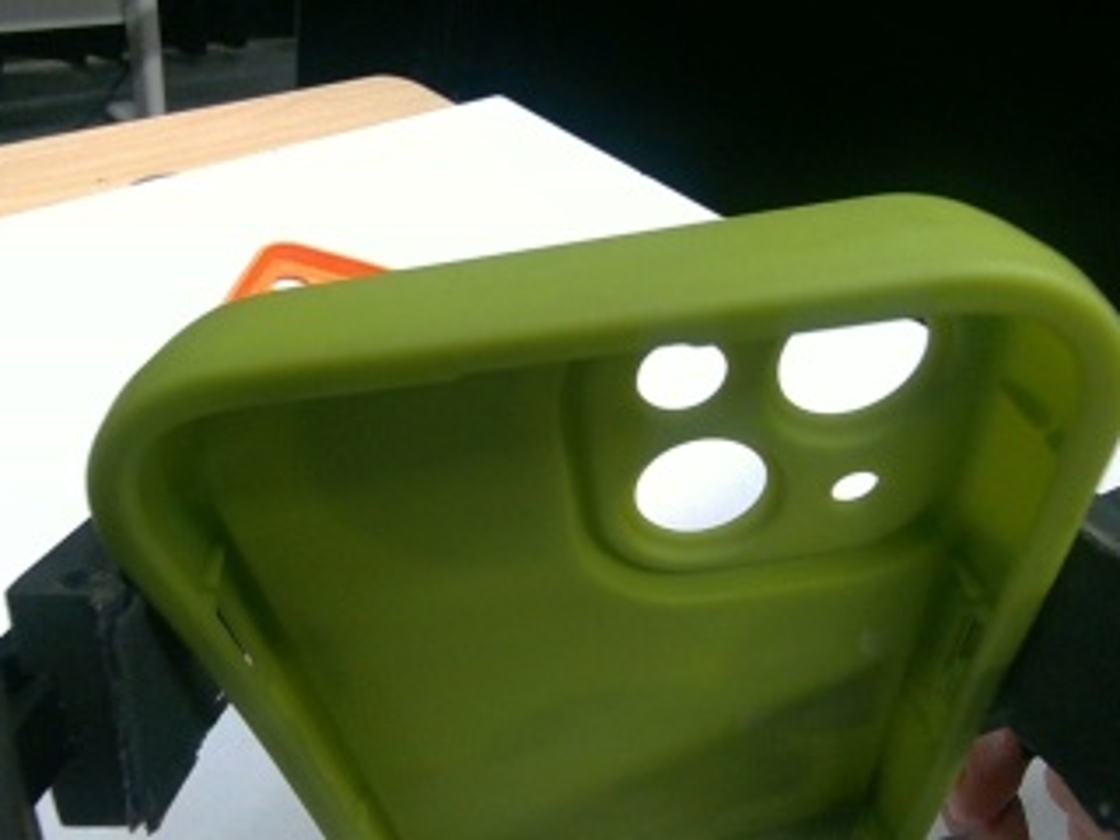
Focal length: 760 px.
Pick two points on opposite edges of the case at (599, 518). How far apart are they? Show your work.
Physical size ~ 8.3 cm
Edge pixels: (96, 518), (1079, 518)
Size in the image = 1079 - 96 = 983 px
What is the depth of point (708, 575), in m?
0.082
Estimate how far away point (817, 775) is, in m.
0.099
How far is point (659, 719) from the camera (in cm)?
9.1
